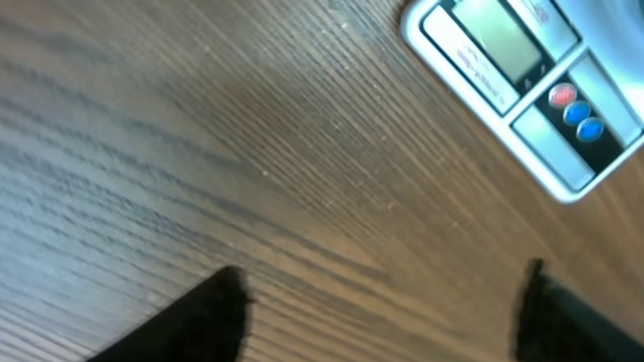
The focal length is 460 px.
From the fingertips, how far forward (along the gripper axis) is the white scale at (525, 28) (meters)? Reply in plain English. In the gripper's forward direction, the gap from the tips to the white scale at (525, 28) measures 0.147 m.
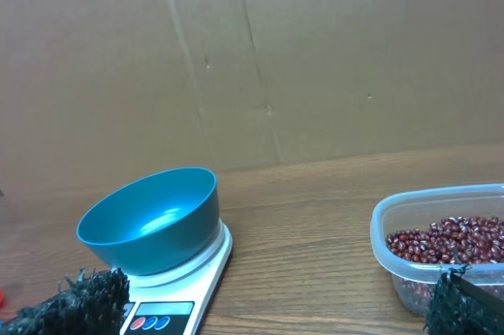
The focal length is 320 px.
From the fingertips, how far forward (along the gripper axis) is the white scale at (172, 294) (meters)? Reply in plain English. In the gripper's forward direction, the gap from the tips to the white scale at (172, 294) measures 0.183 m.
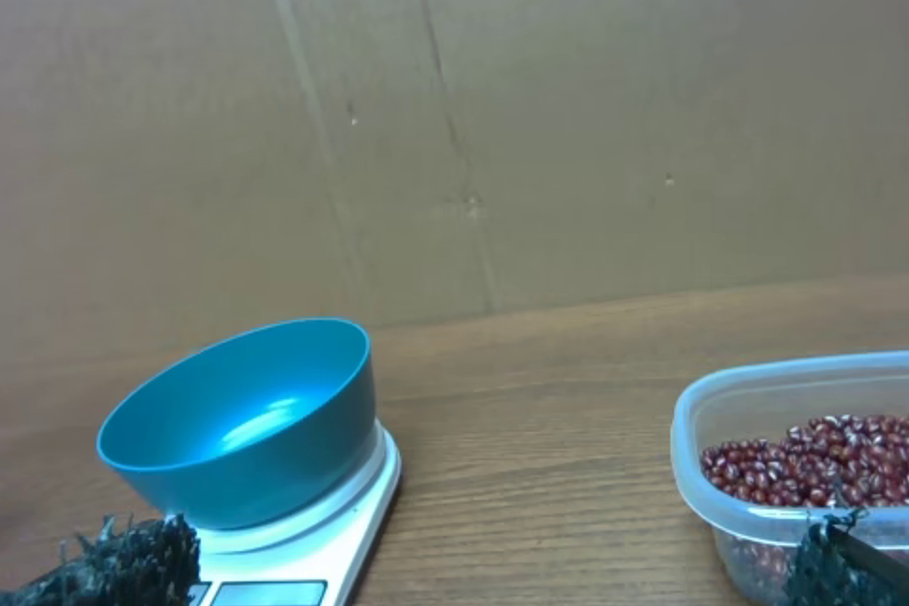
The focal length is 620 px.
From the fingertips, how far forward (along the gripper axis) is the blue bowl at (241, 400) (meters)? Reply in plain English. In the gripper's forward direction, the gap from the tips to the blue bowl at (241, 400) measures 0.314 m.
